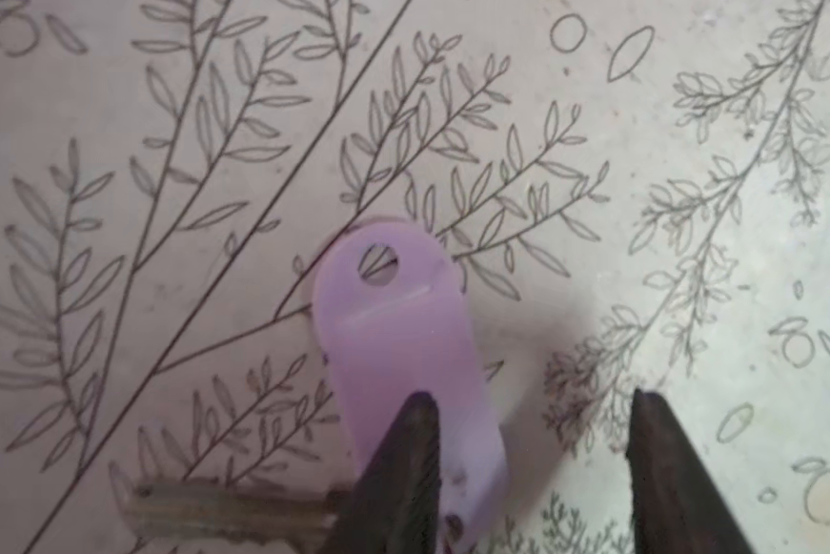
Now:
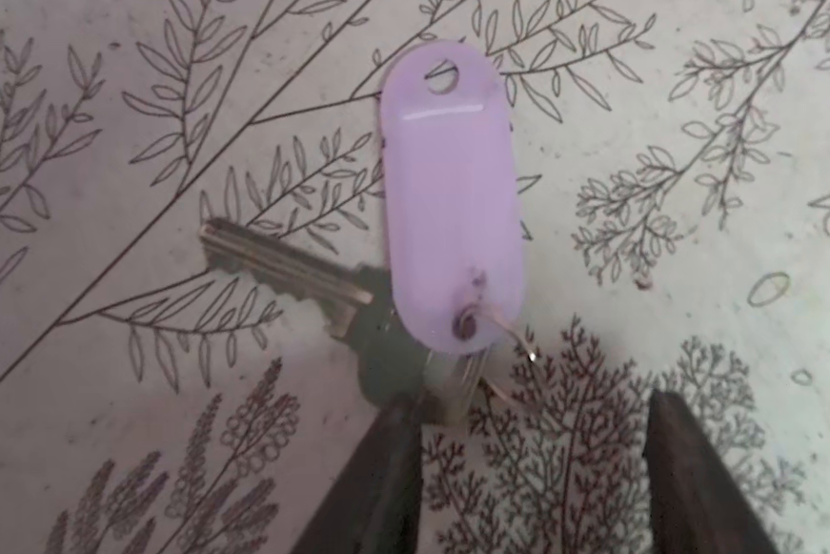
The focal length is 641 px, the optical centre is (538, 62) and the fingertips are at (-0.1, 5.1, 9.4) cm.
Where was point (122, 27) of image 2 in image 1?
out of view
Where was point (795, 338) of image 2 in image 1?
[760, 462]
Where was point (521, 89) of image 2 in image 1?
[472, 271]
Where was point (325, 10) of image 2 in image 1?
[223, 218]
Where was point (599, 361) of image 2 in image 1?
[581, 530]
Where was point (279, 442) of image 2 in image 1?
out of view
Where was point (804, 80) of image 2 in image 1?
[760, 208]
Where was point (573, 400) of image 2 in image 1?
out of view
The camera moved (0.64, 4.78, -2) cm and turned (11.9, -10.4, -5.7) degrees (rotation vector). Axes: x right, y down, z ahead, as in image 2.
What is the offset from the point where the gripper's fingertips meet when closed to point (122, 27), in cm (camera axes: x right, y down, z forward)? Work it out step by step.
In image 1: out of view, so can't triangulate
Depth ≈ 11.8 cm
Right of the camera = (x − centre x) × depth ÷ focal length = (122 − 538) × 11.8 ÷ 641 = -7.7 cm
Down from the camera = (y − centre y) × depth ÷ focal length = (27 − 62) × 11.8 ÷ 641 = -0.6 cm
From the fingertips = (right, down, depth) − fingertips = (-7.7, -0.6, 11.8) − (-0.1, 5.1, 9.4) = (-7.6, -5.7, 2.4) cm
If I closed now, would that point be between the fingertips? no
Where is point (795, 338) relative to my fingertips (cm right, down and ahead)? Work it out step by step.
In image 1: (760, 462)
Lens distortion: small
Corrected for the turn = (760, 462) rotated by (-11.9, 10.4, 5.7) degrees = (898, 764)
Disparity in y = 764 − 338 = 426 px
Pixels from centre = 764 − 62 = 702 px
Depth = (focal length × move down − pixels from centre × move ahead) ÷ disparity = (641 × 4.78 − 702 × (-2)) ÷ 426 = (3063.98 − (-1404)) ÷ 426 = 4467.98 ÷ 426 = 10.5 cm
Right of the camera ≈ 4.2 cm
Down from the camera ≈ 4.2 cm
From the fingertips = (right, down, depth) − fingertips = (4.2, 4.2, 10.5) − (-0.1, 5.1, 9.4) = (4.3, -0.9, 1.1) cm
If I closed now, would that point be between the fingertips? maybe
